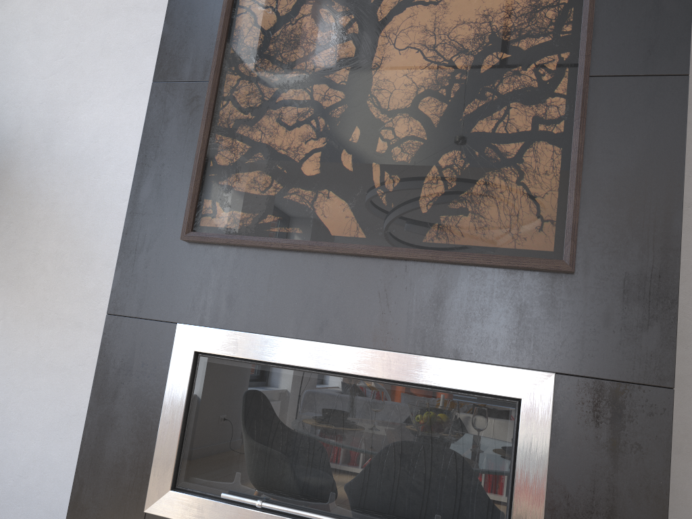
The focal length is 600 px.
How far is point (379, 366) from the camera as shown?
1.50 meters

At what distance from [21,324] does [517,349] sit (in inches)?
71.8

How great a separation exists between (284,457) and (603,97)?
1201 mm

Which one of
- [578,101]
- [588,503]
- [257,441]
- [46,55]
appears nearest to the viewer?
[588,503]

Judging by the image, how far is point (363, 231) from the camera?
1564 millimetres

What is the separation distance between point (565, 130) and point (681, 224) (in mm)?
342

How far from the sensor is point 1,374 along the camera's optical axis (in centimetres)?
223

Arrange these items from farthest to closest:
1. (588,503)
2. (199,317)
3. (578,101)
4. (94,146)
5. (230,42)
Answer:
(94,146) → (230,42) → (199,317) → (578,101) → (588,503)

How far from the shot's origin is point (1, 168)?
2427mm

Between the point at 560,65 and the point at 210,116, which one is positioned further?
the point at 210,116

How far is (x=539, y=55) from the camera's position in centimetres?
152

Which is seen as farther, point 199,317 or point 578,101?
point 199,317

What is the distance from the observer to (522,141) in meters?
1.49

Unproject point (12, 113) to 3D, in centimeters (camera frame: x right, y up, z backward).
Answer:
(-137, 60, -247)

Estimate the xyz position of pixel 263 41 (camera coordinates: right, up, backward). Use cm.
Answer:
(-24, 64, -177)

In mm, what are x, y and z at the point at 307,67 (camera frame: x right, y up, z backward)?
(-109, 548, -1707)

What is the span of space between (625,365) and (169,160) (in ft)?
4.44

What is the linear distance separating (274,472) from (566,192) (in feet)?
3.30

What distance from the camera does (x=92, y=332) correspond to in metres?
2.15

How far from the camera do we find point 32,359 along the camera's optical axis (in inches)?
86.7

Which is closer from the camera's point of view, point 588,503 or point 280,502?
point 588,503

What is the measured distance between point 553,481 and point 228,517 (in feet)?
2.65

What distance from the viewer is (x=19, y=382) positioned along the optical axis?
2.20 metres
